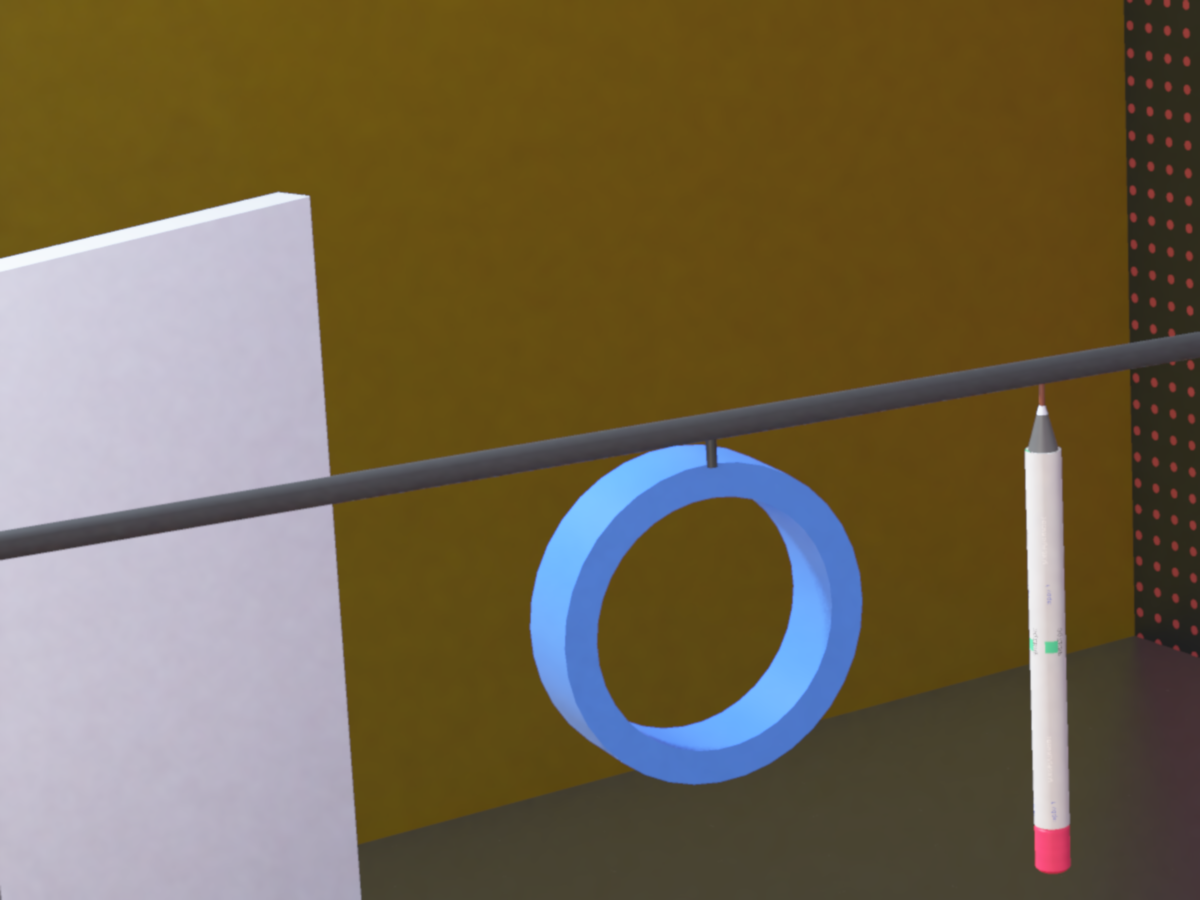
> what depth is the surface at (899, 215) at
A. 4.79 m B. 2.35 m
A
> Given the surface at (676, 34) and the pen at (1047, 647), return the one farther from the camera.
A. the pen at (1047, 647) B. the surface at (676, 34)
B
> I want to know how far the surface at (580, 705) is from the camera.
A. 1.07 m B. 0.54 m
A
